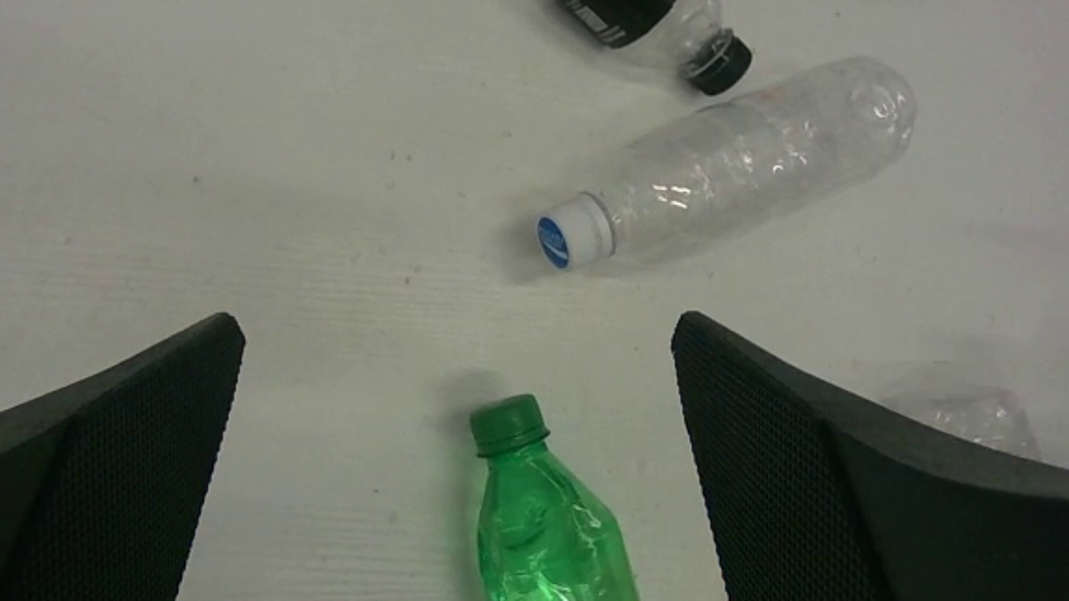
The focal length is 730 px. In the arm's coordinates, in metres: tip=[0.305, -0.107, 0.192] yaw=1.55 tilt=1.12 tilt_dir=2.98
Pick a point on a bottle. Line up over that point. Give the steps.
Bottle: at (556, 572)
Going straight down, the gripper lands at: (342, 402)
Offset right in the image ~ 0.081 m
Offset up in the image ~ -0.065 m
Image right, in the arm's axes = (cos(yaw), sin(yaw)) = (cos(1.55), sin(1.55)) = (0.021, 1.000)
Image up, in the arm's axes = (-sin(yaw), cos(yaw)) = (-1.000, 0.021)
Move = offset right * image right + offset up * image up = 0.081 * (0.021, 1.000) + (-0.065) * (-1.000, 0.021) = (0.067, 0.080) m
New position = tip + move = (0.305, -0.107) + (0.067, 0.080) = (0.372, -0.027) m
Length of the move = sqrt(0.067**2 + 0.080**2) = 0.104 m
Lined up before moving (within 0.02 m)? 0.104 >= 0.02, so no
